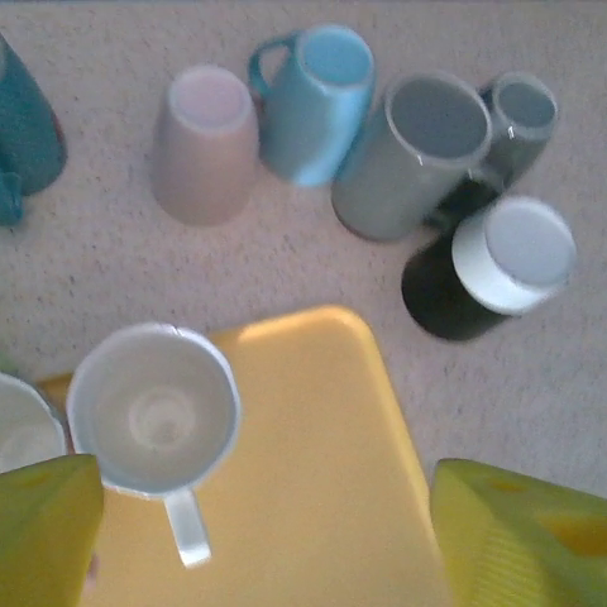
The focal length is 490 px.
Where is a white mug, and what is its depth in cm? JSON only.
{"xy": [154, 407], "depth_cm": 33.2}
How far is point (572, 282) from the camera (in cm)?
43.0
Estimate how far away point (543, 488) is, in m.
0.075
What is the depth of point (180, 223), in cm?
39.5
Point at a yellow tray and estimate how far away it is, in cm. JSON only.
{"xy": [296, 481], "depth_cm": 34.6}
